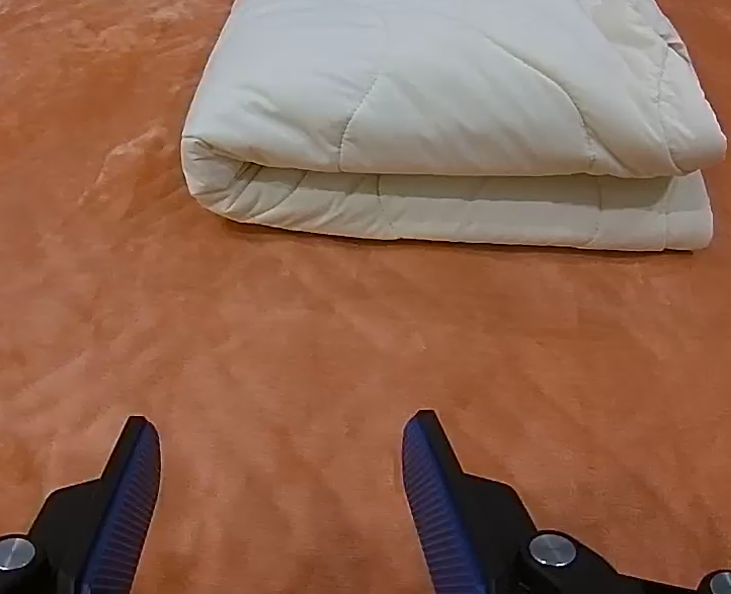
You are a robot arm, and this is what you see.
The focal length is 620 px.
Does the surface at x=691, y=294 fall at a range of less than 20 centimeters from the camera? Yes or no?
no
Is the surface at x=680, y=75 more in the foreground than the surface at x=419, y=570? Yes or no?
no
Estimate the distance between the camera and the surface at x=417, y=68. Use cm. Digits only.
25.4
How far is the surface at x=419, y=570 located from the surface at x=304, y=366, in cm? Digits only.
9.8
